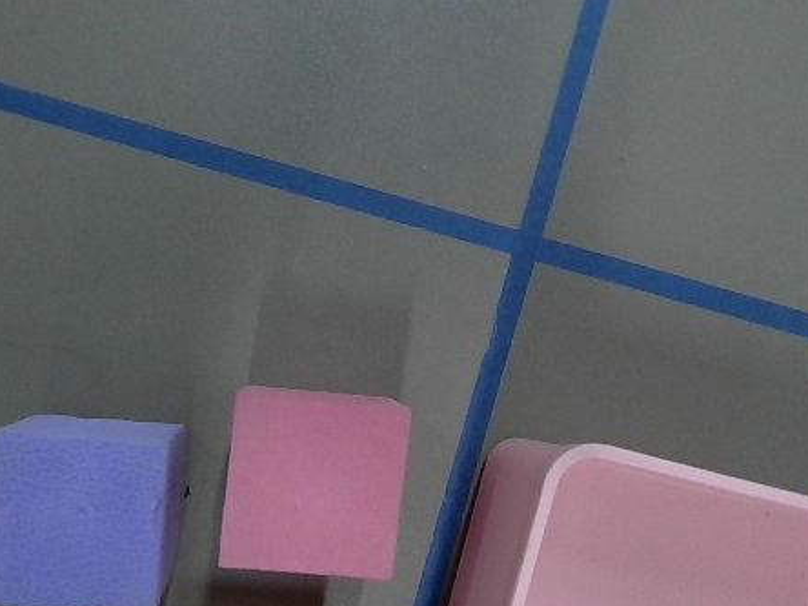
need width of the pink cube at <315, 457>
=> 0.059 m
